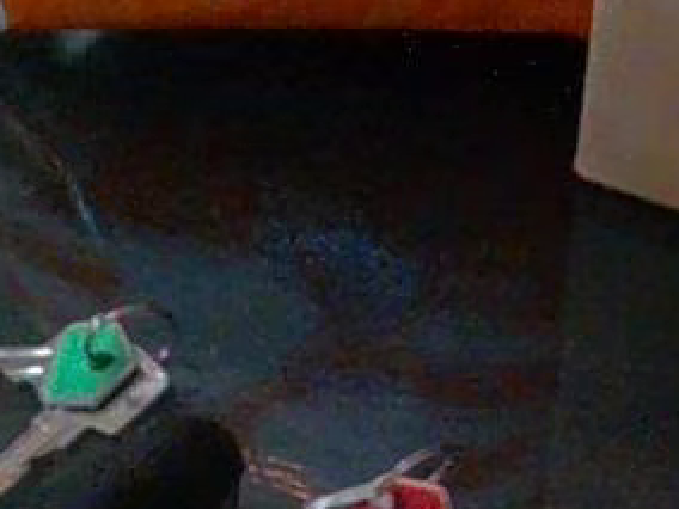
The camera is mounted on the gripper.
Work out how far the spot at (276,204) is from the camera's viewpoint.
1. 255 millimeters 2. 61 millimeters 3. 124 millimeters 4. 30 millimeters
1. 255 millimeters
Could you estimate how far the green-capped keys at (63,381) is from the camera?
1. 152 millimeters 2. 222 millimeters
2. 222 millimeters
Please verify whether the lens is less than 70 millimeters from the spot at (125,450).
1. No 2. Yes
1. No
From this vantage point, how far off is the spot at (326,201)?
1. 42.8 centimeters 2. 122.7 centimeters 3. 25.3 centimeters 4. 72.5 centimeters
3. 25.3 centimeters
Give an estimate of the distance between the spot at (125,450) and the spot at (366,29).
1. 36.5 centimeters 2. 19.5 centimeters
2. 19.5 centimeters
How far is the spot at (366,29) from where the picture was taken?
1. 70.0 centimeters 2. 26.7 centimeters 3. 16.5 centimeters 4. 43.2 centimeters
2. 26.7 centimeters
